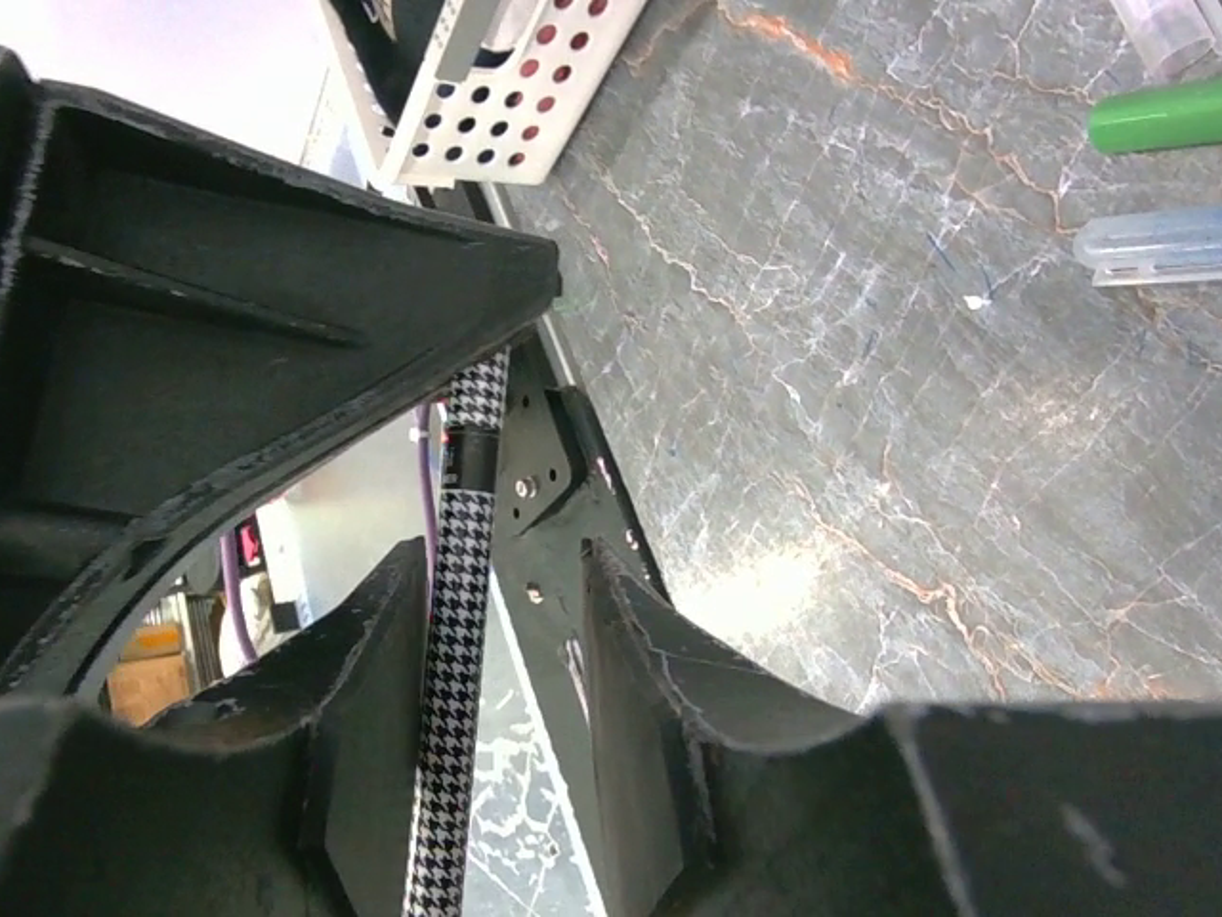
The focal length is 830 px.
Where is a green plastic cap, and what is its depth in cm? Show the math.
Location: (1188, 113)
Edge pixels: (1187, 82), (1195, 146)
Apparent size = √((1195 - 1187)² + (146 - 82)²) = 64 px
Real size ≈ 1.3 cm
Depth = focal length · real size / apparent size = 830 · 1.3 / 64 = 16.9 cm
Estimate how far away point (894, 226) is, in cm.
23.5
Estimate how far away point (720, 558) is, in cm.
30.7
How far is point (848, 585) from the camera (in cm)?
25.8
